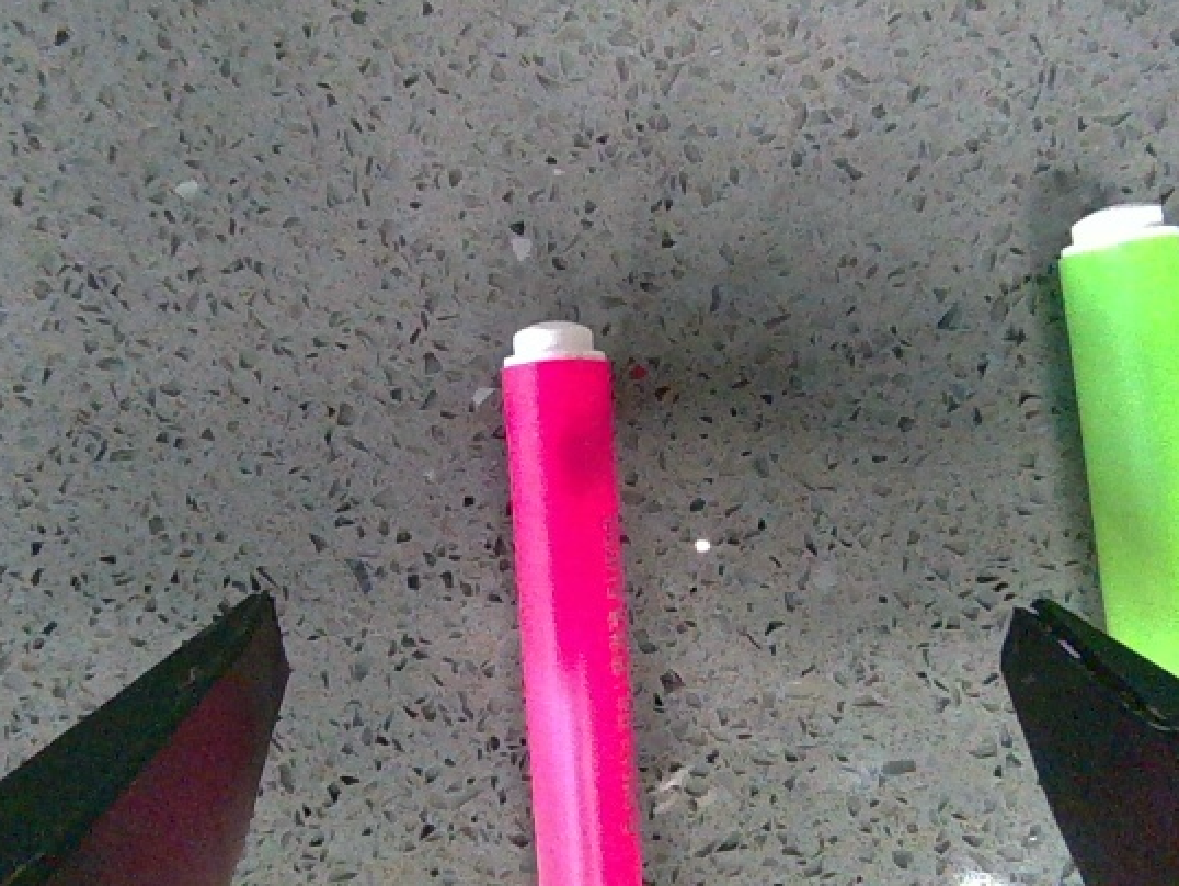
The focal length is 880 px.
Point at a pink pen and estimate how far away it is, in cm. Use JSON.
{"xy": [559, 411], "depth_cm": 12.0}
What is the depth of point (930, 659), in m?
0.13
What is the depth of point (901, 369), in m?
0.13
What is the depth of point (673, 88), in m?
0.13
